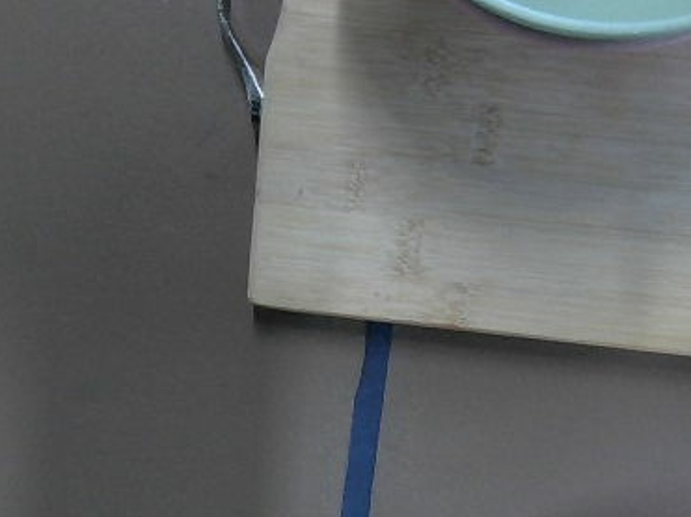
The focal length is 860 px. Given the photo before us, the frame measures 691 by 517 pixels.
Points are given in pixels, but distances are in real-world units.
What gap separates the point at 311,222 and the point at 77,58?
0.321 feet

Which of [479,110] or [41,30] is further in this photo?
[41,30]

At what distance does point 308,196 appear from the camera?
280 mm

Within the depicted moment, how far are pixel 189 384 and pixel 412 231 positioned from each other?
0.313 ft

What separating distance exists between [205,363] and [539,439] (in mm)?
118

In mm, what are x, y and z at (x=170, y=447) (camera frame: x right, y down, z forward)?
(-62, 67, 303)

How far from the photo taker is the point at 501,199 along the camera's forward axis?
10.81 inches

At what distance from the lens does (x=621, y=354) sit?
0.940 feet

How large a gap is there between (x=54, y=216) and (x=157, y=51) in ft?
0.218

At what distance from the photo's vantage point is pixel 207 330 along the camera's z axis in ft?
0.982

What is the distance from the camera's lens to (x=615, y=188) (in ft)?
0.891

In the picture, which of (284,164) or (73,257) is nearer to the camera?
(284,164)

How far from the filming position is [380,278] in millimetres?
279

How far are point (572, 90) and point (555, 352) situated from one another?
87 mm

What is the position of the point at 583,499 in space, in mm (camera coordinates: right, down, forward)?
(83, 84, 291)

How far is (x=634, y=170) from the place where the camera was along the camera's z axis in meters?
0.271

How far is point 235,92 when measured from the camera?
0.293 metres

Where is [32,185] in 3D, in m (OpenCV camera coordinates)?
(-0.107, -0.025, 0.301)

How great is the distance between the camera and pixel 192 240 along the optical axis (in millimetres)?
298
